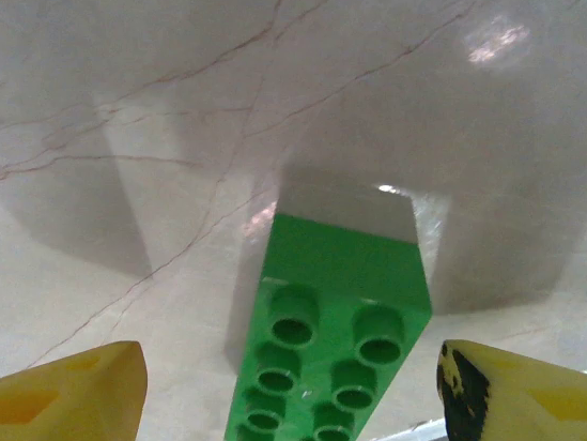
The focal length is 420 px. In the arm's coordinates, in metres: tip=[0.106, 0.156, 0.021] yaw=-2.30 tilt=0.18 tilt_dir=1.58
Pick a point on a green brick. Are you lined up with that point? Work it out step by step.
Green brick: pixel (331, 343)
Going straight down, the gripper lands at: (290, 362)
Offset right in the image ~ 0.009 m
Offset up in the image ~ 0.013 m
Image right, in the arm's axes = (cos(yaw), sin(yaw)) = (cos(-2.30), sin(-2.30)) = (-0.666, -0.746)
Image up, in the arm's axes = (-sin(yaw), cos(yaw)) = (0.746, -0.666)
Move = offset right * image right + offset up * image up = 0.009 * (-0.666, -0.746) + 0.013 * (0.746, -0.666) = (0.004, -0.015) m
Goal = tip + move = (0.106, 0.156) + (0.004, -0.015) = (0.110, 0.141) m
Length of the move = sqrt(0.004**2 + (-0.015)**2) = 0.016 m
Lined up (within 0.02 m)? 0.016 < 0.02, so yes
